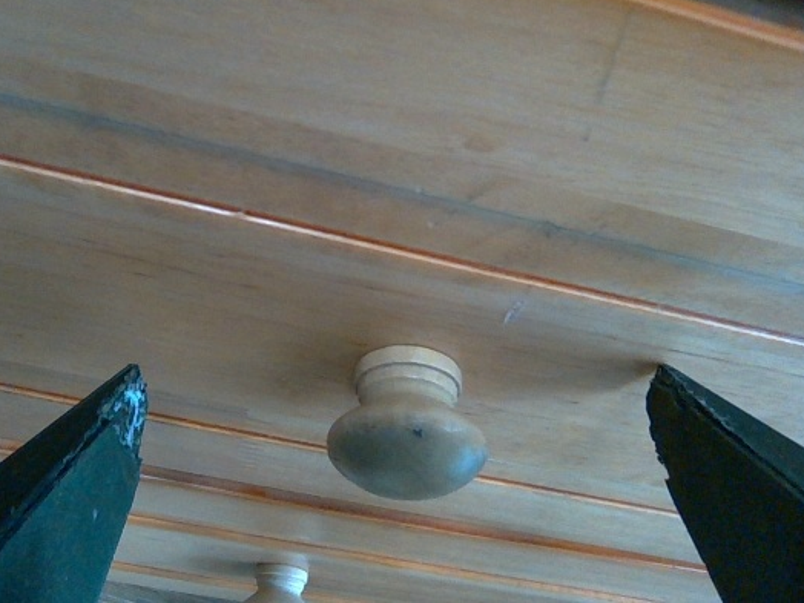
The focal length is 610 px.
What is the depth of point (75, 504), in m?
0.076
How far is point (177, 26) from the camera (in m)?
0.063
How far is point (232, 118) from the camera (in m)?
0.071
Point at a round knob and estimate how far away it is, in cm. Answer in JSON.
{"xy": [402, 445], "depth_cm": 9.1}
